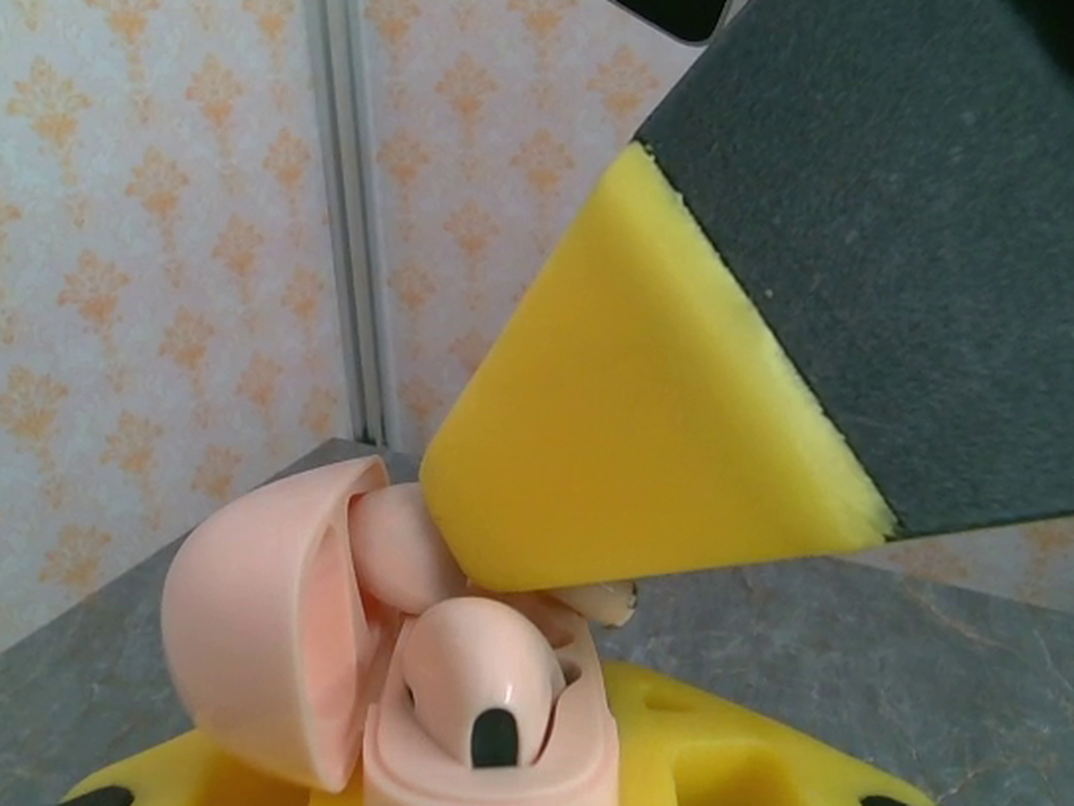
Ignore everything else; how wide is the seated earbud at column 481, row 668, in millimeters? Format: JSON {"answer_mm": 13}
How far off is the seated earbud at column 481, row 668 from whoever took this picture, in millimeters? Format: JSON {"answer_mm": 57}
